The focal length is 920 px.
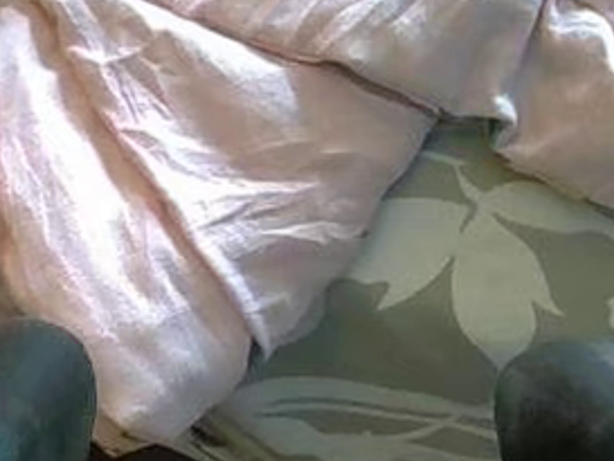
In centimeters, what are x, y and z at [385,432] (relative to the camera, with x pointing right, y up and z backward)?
(2.9, -7.8, -34.4)

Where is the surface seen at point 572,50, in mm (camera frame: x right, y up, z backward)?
(71, 48, -258)

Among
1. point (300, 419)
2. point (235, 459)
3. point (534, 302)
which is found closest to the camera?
point (534, 302)

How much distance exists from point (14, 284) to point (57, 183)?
0.103ft

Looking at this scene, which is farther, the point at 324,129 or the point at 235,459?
the point at 235,459

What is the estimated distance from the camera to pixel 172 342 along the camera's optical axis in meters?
0.251

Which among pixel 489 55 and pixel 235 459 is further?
pixel 235 459

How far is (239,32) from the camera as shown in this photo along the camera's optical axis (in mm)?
264

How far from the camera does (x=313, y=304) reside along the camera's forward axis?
28.0cm

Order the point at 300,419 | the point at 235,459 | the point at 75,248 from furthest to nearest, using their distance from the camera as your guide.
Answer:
the point at 235,459 → the point at 300,419 → the point at 75,248

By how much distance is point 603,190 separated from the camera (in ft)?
0.854

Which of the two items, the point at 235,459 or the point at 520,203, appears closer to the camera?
the point at 520,203

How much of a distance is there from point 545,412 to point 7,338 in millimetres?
56

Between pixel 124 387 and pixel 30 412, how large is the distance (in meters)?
0.178

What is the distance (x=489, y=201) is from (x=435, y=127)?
0.091 feet

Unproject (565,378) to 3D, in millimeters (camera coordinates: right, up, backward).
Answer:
(25, -15, -90)

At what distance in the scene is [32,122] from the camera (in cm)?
26.1

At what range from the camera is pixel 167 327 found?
25.0 centimetres

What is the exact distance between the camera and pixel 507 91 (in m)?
0.264

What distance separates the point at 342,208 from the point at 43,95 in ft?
0.306

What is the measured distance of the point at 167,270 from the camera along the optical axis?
0.824 ft

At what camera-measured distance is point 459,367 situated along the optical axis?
301 mm

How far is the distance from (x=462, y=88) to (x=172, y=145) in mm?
83
